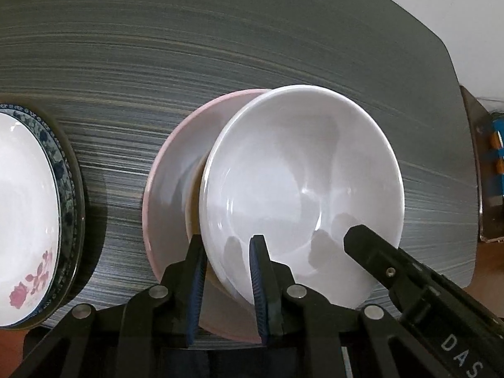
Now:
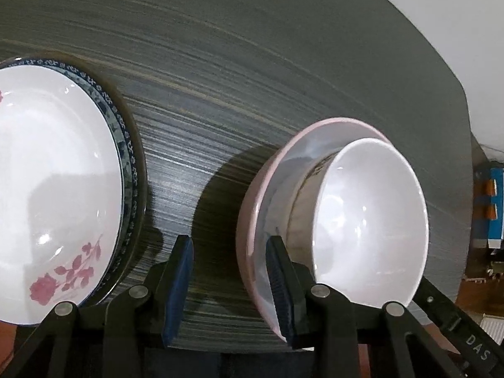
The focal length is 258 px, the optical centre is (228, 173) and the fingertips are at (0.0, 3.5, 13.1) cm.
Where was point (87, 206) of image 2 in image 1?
[40, 221]
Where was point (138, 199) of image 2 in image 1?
[77, 208]
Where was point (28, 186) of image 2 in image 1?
out of view
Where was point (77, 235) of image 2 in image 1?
[37, 246]
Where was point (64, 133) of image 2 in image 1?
[19, 163]
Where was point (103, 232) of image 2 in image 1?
[52, 241]
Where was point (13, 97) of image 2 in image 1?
out of view
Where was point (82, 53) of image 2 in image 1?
[33, 91]
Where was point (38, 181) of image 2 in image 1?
[5, 207]
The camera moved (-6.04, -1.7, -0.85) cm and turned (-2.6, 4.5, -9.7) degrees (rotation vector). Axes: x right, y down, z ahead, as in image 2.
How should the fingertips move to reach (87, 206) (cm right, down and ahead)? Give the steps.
In image 1: (40, 221)
Lens distortion: too large to triangulate
Estimated depth ≈ 15.5 cm
Right of the camera ≈ -9.6 cm
Down from the camera ≈ 2.2 cm
From the fingertips = (right, down, depth) - fingertips = (-9.6, 2.2, 15.5) - (0.0, 3.5, 13.1) = (-9.6, -1.3, 2.4) cm
Would closing now pinch that exact spot? no
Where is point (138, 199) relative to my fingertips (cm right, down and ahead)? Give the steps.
In image 1: (77, 208)
Lens distortion: too large to triangulate
Estimated depth ≈ 15.4 cm
Right of the camera ≈ -5.7 cm
Down from the camera ≈ 1.6 cm
From the fingertips = (right, down, depth) - fingertips = (-5.7, 1.6, 15.4) - (0.0, 3.5, 13.1) = (-5.7, -1.9, 2.3) cm
Would closing now pinch that exact spot? no
